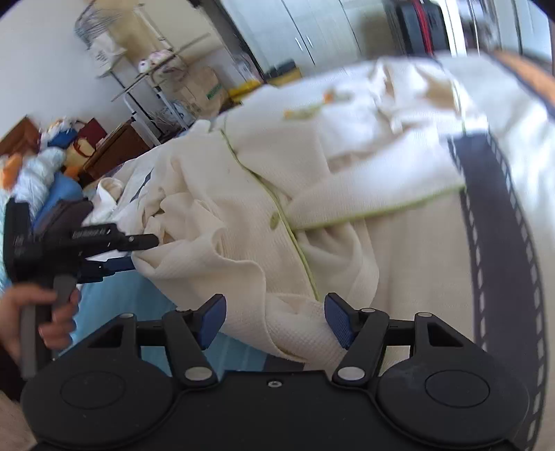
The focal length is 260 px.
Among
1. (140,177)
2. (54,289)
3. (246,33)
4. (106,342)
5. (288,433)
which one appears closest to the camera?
(288,433)

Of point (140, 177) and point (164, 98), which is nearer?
point (140, 177)

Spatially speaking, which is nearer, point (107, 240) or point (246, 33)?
point (107, 240)

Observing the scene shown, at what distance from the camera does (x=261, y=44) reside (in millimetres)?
1377

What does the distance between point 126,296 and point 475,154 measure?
1.513ft

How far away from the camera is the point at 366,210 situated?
192 millimetres

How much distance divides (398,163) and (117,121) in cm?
196.9

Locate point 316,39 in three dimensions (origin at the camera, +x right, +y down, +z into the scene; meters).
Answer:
(0.285, -1.353, 1.322)

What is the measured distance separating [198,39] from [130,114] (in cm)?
77.3

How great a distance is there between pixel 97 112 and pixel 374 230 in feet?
6.451

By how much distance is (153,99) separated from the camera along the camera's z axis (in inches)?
68.27

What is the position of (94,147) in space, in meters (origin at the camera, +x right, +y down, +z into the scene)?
(-1.059, -0.554, 1.177)

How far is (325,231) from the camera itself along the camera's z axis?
0.202 metres

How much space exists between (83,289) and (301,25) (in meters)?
1.820

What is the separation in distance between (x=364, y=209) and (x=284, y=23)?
175.2 centimetres

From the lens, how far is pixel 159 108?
5.808ft

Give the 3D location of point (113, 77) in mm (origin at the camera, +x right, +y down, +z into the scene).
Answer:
(-1252, -1278, 1409)

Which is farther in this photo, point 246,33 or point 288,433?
point 246,33

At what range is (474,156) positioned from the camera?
0.185 meters

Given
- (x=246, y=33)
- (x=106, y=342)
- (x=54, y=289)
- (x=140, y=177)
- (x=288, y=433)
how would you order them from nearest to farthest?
(x=288, y=433), (x=106, y=342), (x=54, y=289), (x=140, y=177), (x=246, y=33)

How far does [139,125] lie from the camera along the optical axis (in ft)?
4.230

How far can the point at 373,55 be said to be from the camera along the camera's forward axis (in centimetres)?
135.9

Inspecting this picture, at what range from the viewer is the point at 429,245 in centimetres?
16.1
